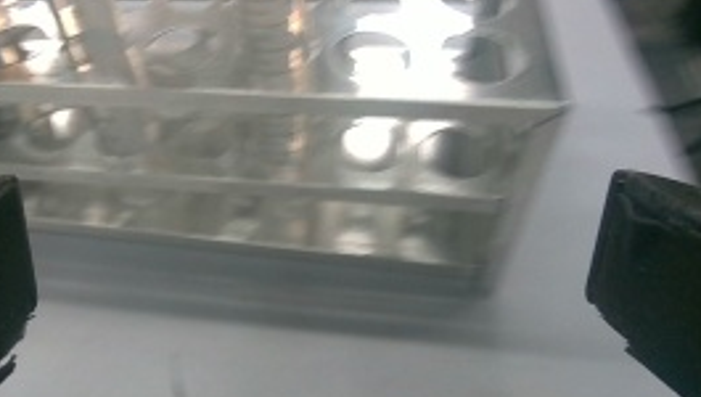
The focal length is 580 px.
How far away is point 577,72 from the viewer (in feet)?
0.819

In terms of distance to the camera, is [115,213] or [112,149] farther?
[115,213]

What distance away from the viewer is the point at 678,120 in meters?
1.298

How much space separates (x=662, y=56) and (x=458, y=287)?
1453mm

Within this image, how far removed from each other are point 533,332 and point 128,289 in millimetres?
123

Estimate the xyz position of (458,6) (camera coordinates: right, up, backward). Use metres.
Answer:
(0.027, 0.049, -0.151)

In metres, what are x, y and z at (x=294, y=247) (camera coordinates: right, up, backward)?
(-0.017, -0.015, -0.172)

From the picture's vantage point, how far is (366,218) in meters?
0.177

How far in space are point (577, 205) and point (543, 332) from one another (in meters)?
0.052

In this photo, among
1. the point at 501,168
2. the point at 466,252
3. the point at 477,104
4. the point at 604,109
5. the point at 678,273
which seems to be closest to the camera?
the point at 678,273

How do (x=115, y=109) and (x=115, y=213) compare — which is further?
(x=115, y=213)

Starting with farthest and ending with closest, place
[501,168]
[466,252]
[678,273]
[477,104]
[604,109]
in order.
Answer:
[604,109] → [466,252] → [501,168] → [477,104] → [678,273]

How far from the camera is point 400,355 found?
6.53 inches

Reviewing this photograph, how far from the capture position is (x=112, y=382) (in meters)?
0.158

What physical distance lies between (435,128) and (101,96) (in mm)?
84

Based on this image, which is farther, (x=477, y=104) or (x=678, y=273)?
(x=477, y=104)

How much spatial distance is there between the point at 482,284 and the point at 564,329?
0.025 metres

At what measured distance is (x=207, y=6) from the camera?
149 millimetres

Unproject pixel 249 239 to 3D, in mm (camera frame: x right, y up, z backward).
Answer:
(-31, -13, -173)

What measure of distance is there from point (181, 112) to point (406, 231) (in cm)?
7.7

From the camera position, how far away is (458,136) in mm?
149

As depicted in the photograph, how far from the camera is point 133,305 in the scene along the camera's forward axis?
0.174 metres

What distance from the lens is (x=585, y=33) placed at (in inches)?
10.50
